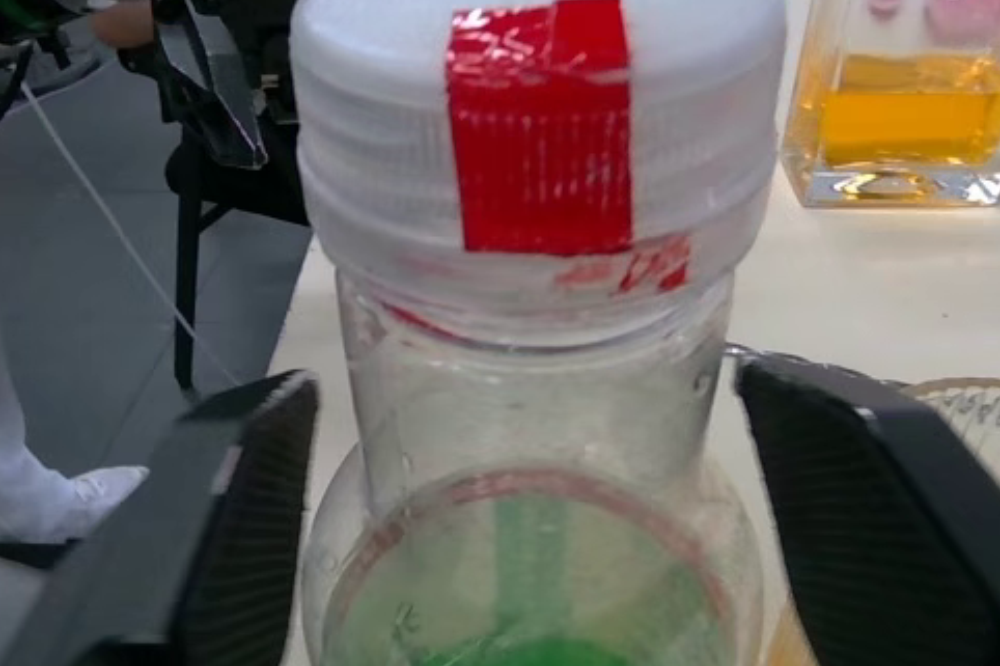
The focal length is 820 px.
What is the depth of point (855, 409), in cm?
7.6
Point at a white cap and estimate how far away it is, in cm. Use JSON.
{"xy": [536, 69], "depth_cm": 5.5}
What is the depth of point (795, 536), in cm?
9.1
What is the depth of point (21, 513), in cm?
98.8
